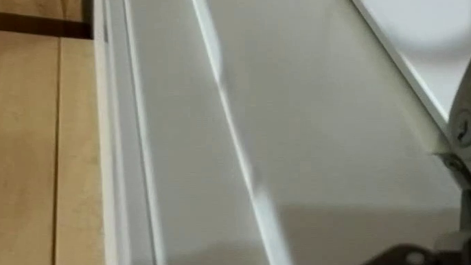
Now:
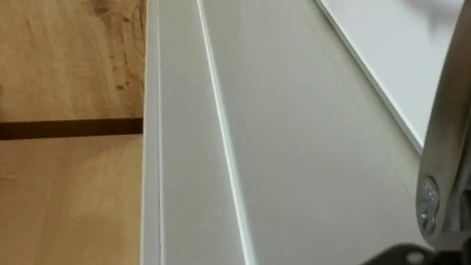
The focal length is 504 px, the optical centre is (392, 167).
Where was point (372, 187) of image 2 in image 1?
[368, 108]
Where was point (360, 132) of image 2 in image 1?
[352, 52]
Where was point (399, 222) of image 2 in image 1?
[398, 146]
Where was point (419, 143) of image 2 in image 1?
[412, 73]
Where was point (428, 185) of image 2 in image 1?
out of view
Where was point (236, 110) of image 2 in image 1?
[218, 7]
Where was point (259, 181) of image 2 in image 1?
[250, 84]
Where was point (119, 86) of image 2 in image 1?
out of view
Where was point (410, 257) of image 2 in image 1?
on the gripper
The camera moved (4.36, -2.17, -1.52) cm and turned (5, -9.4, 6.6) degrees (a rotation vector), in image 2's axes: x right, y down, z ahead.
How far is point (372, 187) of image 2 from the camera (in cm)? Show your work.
In image 1: (368, 108)
Lens distortion: small
With the camera's turn undone = (368, 108) rotated by (-5, 9.4, -6.6) degrees = (447, 150)
Disparity in x = 447 - 372 = 75 px
Pixels from centre = 447 - 392 = 55 px
Depth = (focal length · move right - pixels from centre · move ahead) / disparity = (504 · 4.36 - 55 · (-1.52)) / 75 = (2197.44 - (-83.6)) / 75 = 2281.04 / 75 = 30.4 cm
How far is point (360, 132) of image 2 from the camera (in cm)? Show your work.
In image 1: (352, 52)
Lens distortion: small
With the camera's turn undone = (352, 52) rotated by (-5, 9.4, -6.6) degrees = (424, 98)
Disparity in x = 424 - 360 = 64 px
Pixels from centre = 424 - 392 = 32 px
Depth = (focal length · move right - pixels from centre · move ahead) / disparity = (504 · 4.36 - 32 · (-1.52)) / 64 = (2197.44 - (-48.64)) / 64 = 2246.08 / 64 = 35.1 cm
